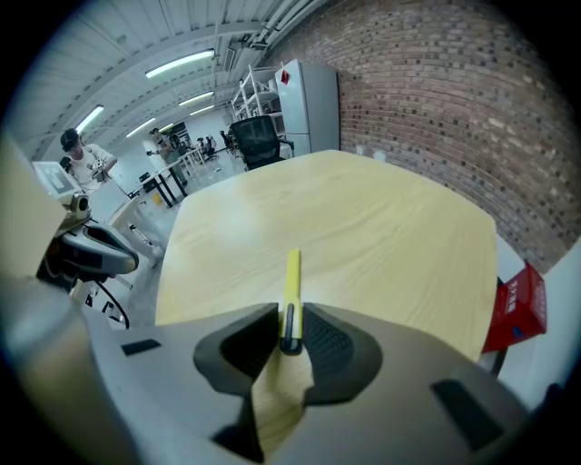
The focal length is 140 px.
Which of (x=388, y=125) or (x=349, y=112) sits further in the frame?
(x=349, y=112)

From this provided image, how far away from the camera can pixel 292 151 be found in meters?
1.243

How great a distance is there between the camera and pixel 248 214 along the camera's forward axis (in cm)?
22.5

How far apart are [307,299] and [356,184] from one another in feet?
0.797

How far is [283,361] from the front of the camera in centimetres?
7.9

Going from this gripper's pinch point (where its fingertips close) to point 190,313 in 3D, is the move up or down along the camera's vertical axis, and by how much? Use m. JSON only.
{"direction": "down", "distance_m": 0.028}

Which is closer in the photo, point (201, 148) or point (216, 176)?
point (216, 176)

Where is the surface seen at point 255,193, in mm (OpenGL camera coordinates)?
(-83, 90, -282)

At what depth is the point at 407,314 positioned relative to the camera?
3.43 inches

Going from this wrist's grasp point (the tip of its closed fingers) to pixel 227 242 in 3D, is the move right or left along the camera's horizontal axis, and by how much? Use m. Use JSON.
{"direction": "left", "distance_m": 0.087}

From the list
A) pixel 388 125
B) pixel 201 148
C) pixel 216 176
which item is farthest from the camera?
pixel 201 148

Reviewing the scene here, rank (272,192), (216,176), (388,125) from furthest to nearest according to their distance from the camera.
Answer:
1. (216,176)
2. (388,125)
3. (272,192)

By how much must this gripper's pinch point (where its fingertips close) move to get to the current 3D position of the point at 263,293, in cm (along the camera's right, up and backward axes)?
(-2.2, -0.2, -1.6)

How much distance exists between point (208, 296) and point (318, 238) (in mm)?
141

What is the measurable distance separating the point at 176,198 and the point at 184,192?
0.434 meters

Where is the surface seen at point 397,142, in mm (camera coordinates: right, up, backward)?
(997, 909, -988)

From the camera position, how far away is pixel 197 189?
2557mm

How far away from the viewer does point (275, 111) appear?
2.018 m

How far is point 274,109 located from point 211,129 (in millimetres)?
3460

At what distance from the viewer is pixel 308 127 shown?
1.257 m

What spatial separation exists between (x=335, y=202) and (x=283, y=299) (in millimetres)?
170

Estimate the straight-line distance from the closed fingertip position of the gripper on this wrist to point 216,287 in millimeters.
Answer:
81

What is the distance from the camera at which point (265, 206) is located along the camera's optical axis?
0.236 meters

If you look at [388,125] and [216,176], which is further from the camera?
[216,176]

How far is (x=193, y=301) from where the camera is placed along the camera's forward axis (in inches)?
4.74

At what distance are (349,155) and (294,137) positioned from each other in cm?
144.1

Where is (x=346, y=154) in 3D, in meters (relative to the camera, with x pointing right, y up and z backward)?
(0.190, 0.297, -0.441)
